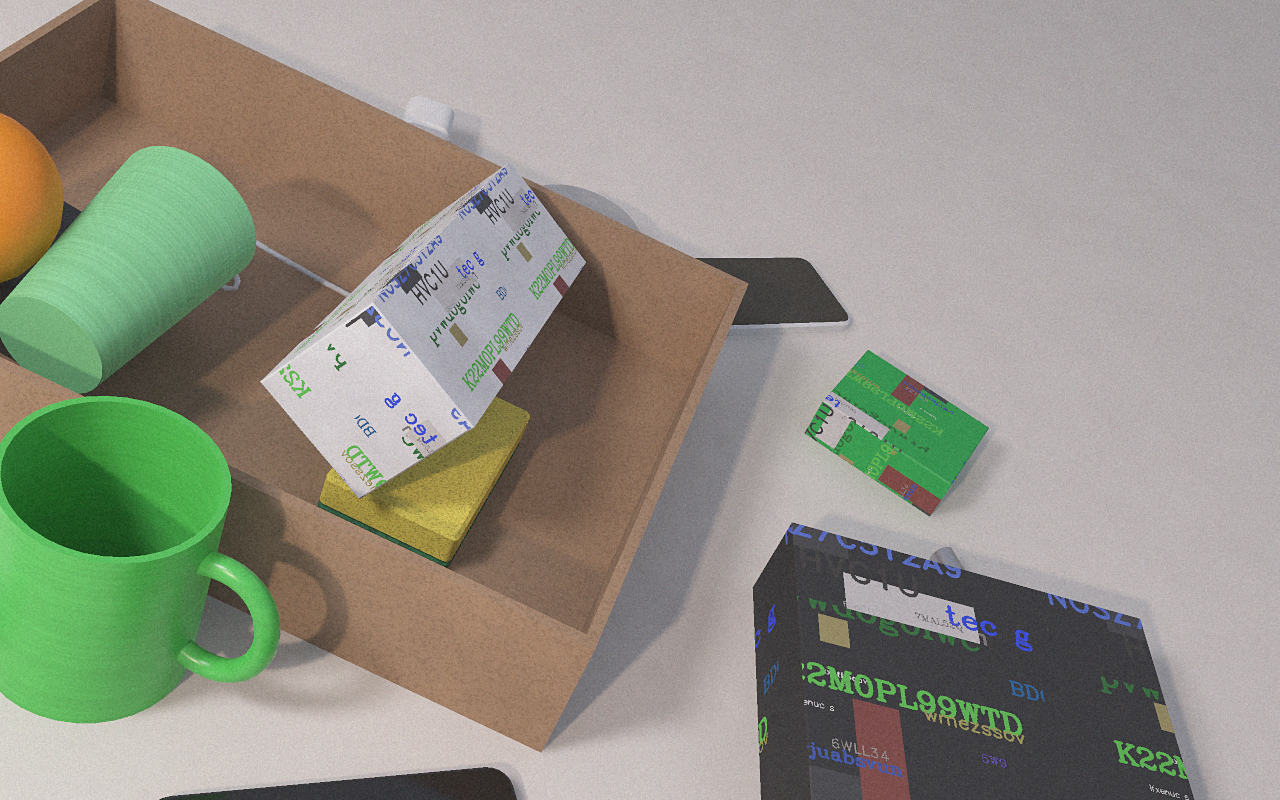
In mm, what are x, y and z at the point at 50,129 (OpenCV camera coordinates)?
(-334, -153, 836)

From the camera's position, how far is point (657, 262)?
0.840 m

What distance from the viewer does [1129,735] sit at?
2.319 feet

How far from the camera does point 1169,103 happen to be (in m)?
1.474

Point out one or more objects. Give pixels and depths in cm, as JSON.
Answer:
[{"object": "mug", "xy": [114, 608], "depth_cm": 54.1}]

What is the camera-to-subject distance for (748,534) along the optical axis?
799 millimetres

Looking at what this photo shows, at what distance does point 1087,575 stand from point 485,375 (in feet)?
1.341

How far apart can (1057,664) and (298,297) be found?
17.40 inches

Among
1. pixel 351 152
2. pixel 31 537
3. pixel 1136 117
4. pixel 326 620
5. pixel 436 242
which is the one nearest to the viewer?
pixel 31 537

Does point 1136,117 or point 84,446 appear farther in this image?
point 1136,117

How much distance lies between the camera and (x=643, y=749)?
26.36 inches

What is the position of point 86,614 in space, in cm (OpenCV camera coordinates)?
(-20.2, 7.8, 54.0)

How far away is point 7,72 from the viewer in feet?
2.501

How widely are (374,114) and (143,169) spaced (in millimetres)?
176

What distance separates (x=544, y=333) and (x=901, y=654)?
0.290 m

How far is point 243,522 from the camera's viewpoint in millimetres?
617

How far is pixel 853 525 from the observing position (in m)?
0.834

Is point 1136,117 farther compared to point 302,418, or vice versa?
point 1136,117
